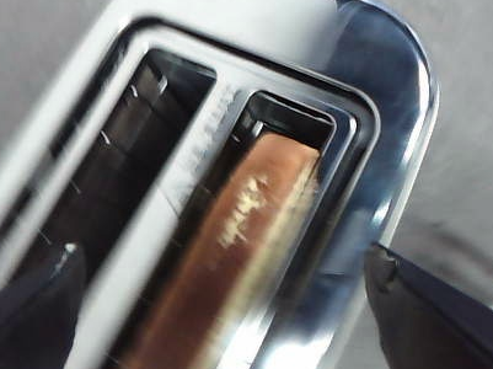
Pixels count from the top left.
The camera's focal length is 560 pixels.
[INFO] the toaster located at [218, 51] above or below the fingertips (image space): above
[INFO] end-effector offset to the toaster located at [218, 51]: 0.3 centimetres to the left / 2.8 centimetres up / 12.3 centimetres forward
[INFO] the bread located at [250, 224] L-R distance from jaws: 0.7 centimetres to the right
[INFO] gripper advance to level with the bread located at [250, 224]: 2.6 centimetres
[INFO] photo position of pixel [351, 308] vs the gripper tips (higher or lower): lower
